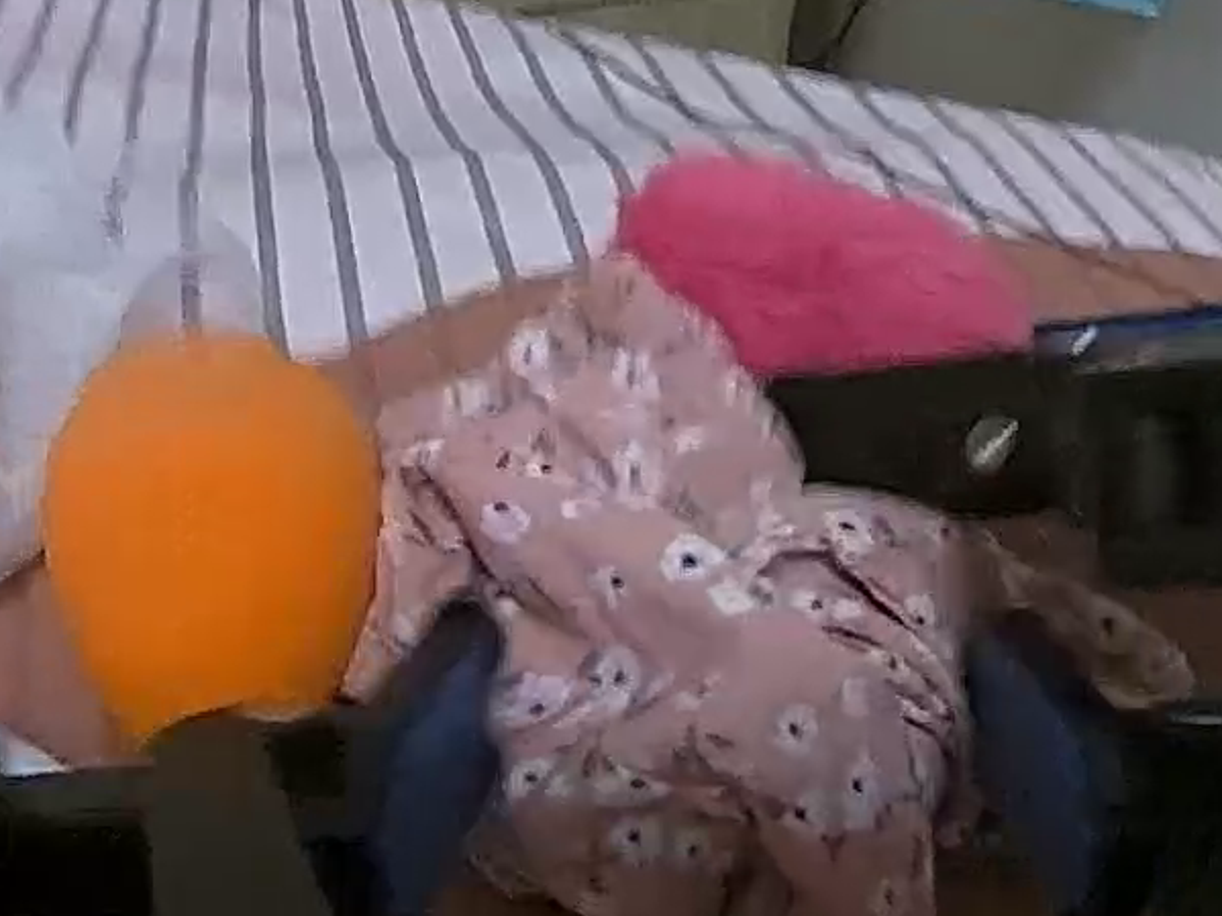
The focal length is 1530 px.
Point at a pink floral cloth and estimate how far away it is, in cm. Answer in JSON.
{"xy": [735, 717], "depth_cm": 12.0}
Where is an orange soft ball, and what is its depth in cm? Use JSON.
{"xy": [215, 476], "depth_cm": 14.8}
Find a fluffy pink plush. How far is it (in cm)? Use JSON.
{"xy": [815, 274], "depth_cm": 18.6}
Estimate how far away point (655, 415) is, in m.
0.151
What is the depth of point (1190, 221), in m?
0.285
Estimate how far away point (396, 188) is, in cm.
25.2
